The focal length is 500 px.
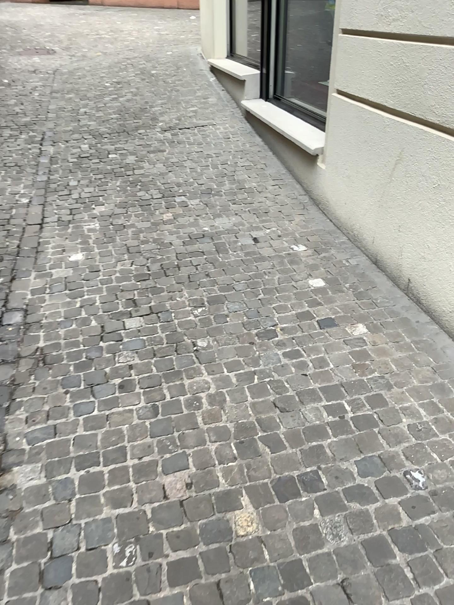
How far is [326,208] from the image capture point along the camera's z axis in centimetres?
392

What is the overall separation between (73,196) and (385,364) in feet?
10.1

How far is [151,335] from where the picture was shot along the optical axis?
8.57 feet

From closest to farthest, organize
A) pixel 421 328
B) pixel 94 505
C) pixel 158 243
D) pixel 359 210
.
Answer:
pixel 94 505 < pixel 421 328 < pixel 359 210 < pixel 158 243

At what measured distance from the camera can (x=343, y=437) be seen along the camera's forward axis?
1967 mm

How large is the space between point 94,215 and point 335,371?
2.50 metres

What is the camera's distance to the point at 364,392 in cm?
218

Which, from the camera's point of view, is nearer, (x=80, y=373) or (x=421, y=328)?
(x=80, y=373)

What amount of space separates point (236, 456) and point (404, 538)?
0.63 metres

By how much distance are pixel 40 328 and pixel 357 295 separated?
1.76 metres

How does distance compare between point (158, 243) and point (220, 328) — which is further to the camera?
point (158, 243)

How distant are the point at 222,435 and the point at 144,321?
933mm

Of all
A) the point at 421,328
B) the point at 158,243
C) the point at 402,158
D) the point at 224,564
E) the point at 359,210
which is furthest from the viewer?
the point at 158,243

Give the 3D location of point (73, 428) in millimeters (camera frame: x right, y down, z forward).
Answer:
(-626, 541, 2066)

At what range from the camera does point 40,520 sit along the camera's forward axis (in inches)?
67.0

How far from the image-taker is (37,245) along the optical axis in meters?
3.59

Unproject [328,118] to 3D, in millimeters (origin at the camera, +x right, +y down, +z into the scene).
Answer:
(733, -1270, 3598)

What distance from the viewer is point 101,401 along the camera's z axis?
2193 mm

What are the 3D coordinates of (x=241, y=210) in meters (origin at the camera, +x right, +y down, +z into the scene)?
(0.12, -0.68, 4.02)

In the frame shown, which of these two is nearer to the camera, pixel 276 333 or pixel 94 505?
pixel 94 505

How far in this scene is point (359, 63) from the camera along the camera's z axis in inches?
123

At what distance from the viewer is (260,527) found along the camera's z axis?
1649mm

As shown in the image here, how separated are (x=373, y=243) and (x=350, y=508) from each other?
1.89m
